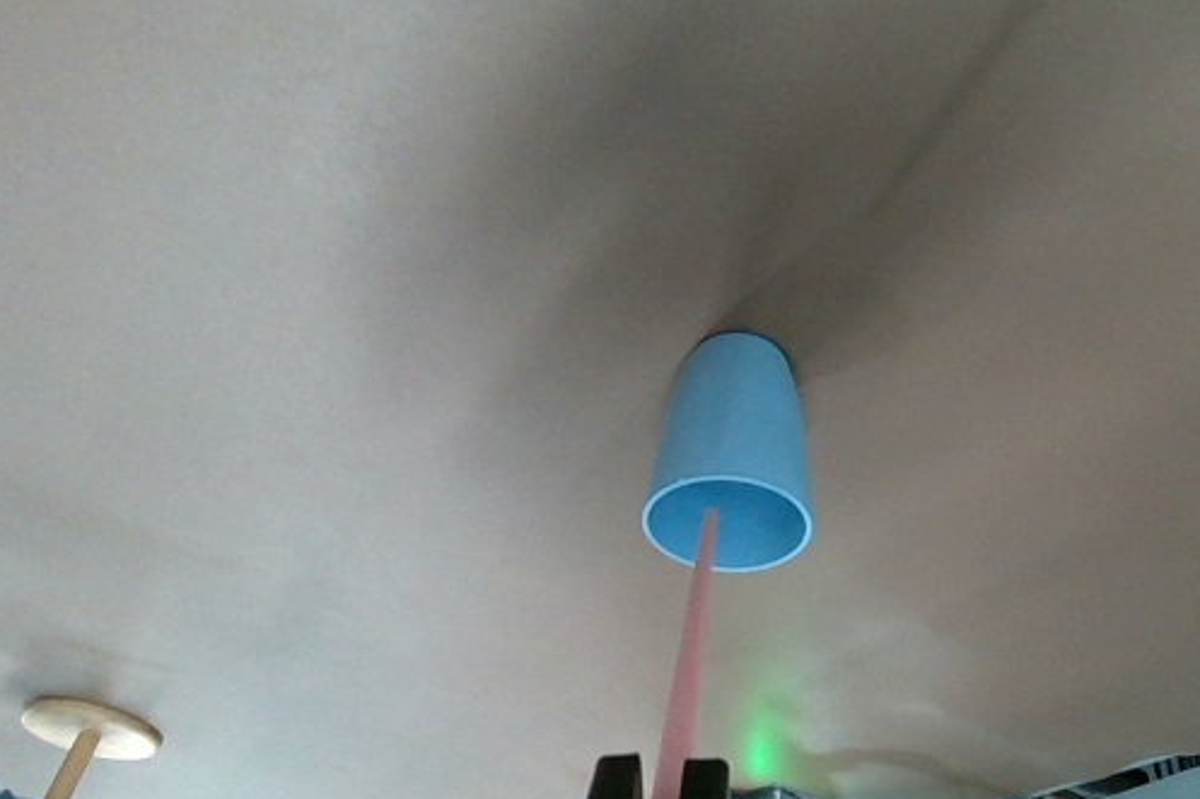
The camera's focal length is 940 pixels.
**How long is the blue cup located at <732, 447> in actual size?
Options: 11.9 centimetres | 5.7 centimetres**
11.9 centimetres

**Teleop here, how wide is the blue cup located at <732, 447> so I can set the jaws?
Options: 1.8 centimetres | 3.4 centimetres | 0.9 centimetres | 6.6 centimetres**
6.6 centimetres

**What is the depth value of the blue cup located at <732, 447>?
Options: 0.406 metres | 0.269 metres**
0.406 metres

